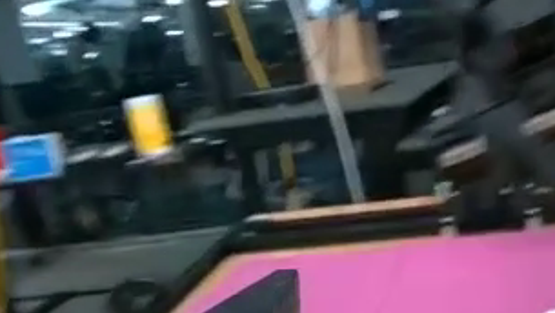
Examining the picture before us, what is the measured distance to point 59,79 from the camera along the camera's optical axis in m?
3.84

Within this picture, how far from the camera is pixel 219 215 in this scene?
3839 millimetres

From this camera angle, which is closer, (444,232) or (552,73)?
(552,73)

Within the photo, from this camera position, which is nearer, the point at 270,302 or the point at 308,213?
the point at 270,302

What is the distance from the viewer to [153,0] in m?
3.55

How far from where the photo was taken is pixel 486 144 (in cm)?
39.8

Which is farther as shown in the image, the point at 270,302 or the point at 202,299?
the point at 202,299

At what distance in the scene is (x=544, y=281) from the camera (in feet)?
1.78

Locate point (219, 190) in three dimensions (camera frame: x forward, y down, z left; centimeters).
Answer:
(380.9, 21.6, 34.2)

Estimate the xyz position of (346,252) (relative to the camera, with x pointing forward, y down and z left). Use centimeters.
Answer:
(74.8, 12.3, -9.0)

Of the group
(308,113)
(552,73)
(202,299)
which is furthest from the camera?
(308,113)

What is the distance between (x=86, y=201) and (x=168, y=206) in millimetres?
551

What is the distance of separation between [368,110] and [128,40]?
9.187 ft

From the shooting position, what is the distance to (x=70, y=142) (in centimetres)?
261.6

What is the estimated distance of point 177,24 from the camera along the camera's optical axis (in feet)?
11.61

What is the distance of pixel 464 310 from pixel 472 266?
0.10 metres

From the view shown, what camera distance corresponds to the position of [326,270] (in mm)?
701

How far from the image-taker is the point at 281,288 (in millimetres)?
95

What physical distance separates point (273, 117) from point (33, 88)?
307.8cm

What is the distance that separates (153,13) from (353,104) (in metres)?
2.66

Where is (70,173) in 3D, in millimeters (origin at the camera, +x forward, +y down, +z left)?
(2373, 71, 751)

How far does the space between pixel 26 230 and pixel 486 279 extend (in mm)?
4102

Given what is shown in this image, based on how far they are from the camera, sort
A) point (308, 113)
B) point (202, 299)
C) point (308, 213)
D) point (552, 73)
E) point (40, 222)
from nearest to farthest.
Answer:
point (552, 73) < point (202, 299) < point (308, 213) < point (308, 113) < point (40, 222)
